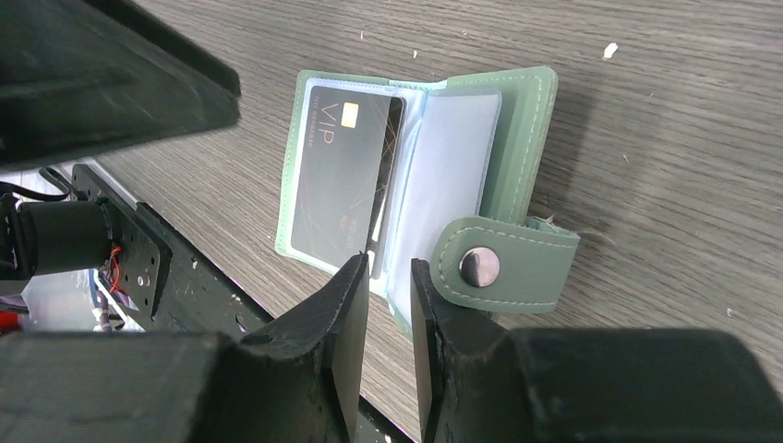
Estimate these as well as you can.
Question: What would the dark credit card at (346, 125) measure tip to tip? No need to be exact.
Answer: Probably 84 millimetres.

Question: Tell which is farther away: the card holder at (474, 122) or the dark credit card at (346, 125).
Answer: That's the dark credit card.

